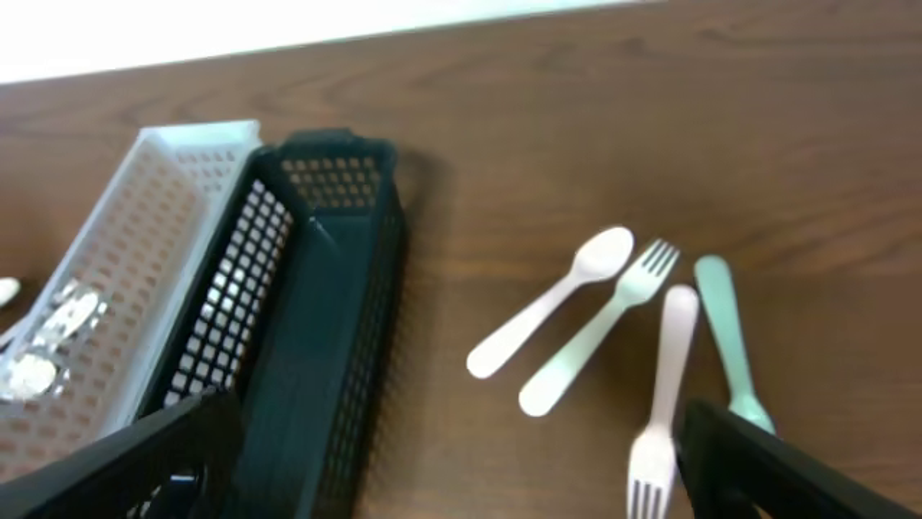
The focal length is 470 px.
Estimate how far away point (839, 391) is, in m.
0.287
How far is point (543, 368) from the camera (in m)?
0.327
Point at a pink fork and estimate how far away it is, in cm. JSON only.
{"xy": [663, 381], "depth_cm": 30.9}
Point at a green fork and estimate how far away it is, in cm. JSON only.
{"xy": [598, 330], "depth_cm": 33.4}
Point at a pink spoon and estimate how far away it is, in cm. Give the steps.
Location: (555, 302)
Edge pixels: (475, 377), (629, 231)
Size in pixels = √((629 - 475)² + (377 - 231)²) = 212 px
Real size ≈ 16.6 cm
Depth = focal length × real size / size in pixels = 470 × 16.6 / 212 = 36.8 cm
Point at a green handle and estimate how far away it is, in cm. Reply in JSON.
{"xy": [728, 339], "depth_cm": 31.1}
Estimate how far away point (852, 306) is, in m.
0.311
